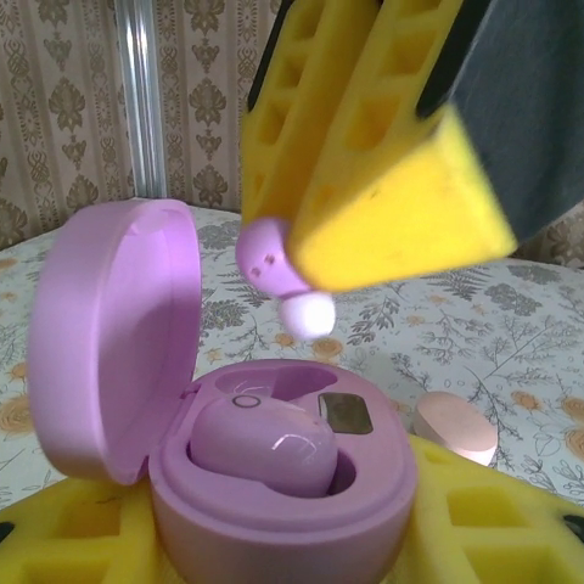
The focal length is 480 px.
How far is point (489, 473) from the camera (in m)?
0.07
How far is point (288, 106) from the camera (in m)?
0.10
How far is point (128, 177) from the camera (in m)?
0.82
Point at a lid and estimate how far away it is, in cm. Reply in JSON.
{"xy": [110, 341], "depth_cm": 7.1}
